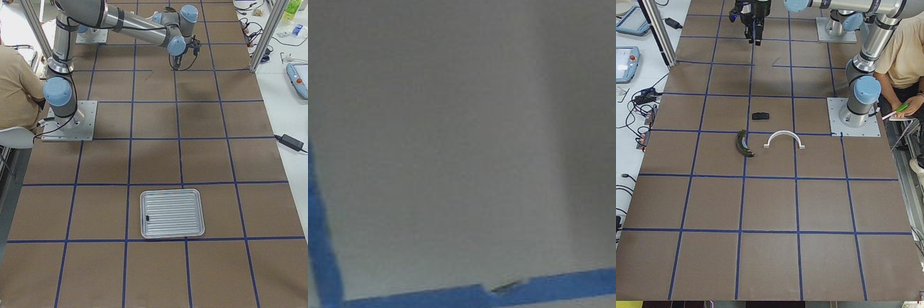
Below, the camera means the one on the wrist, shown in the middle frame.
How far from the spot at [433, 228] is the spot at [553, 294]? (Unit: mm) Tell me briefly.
Straight line: 49 mm.
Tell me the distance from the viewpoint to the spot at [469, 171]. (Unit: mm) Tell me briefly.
Depth: 222 mm.
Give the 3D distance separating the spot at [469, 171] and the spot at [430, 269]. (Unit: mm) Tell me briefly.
I'd say 38 mm.
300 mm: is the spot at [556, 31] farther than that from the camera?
no
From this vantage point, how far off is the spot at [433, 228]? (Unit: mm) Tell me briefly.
I'd say 226 mm.
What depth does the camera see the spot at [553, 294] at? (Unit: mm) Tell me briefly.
About 227 mm.
